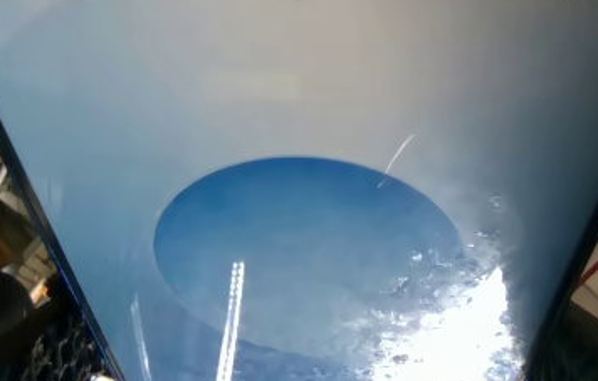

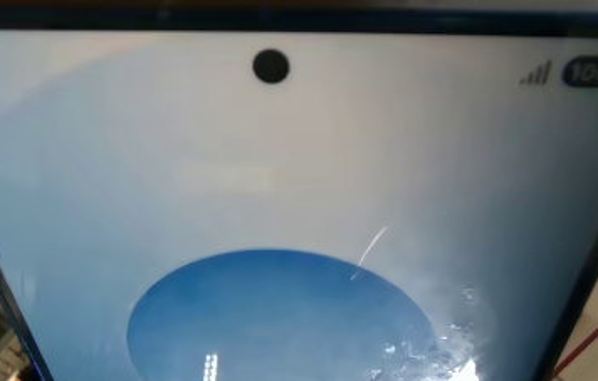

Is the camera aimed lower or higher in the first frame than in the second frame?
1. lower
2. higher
1
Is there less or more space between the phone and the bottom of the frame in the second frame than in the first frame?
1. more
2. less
2
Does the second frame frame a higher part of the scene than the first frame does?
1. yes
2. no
1
